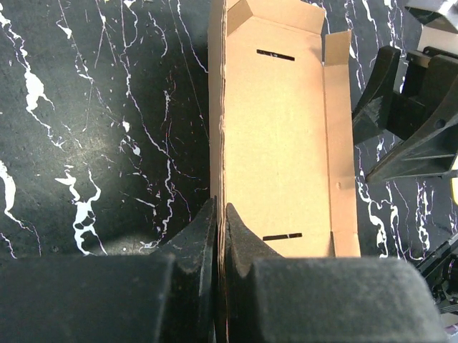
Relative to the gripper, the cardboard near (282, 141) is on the right.
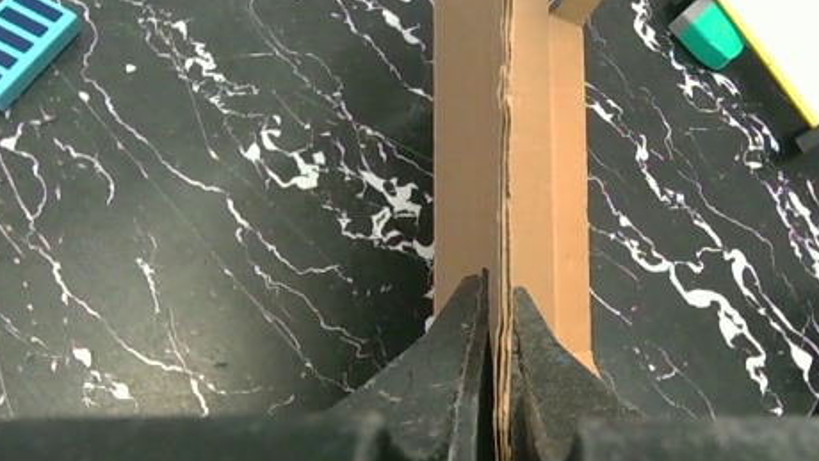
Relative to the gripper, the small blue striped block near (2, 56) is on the left.
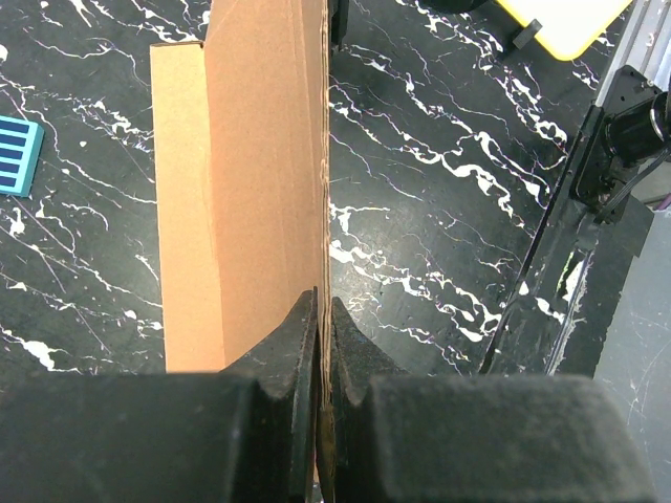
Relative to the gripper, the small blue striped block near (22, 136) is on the left.
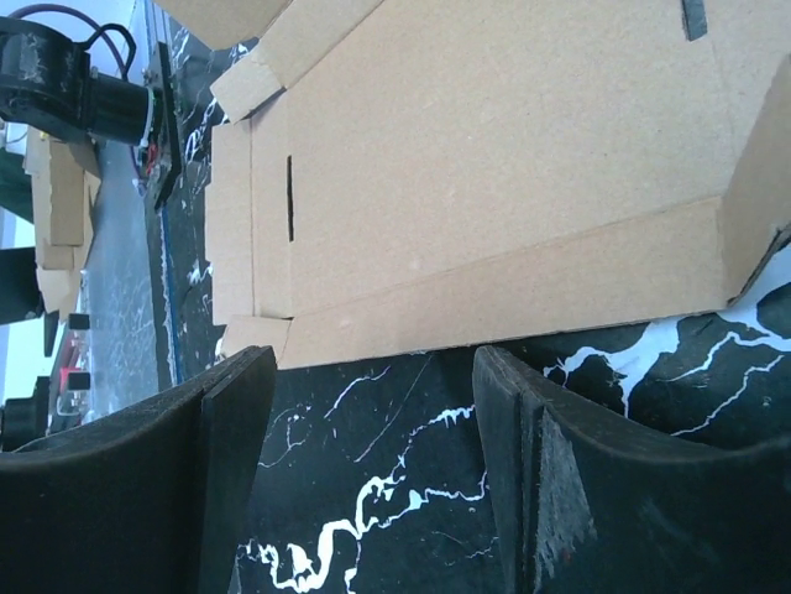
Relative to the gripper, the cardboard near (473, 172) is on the right.
